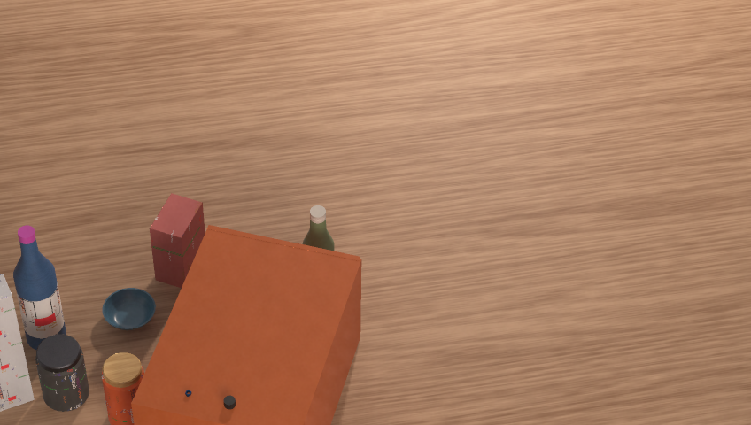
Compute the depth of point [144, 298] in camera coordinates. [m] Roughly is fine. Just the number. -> 3.5
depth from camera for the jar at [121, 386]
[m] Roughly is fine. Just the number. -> 3.2
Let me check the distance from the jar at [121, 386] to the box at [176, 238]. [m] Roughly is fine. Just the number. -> 0.3
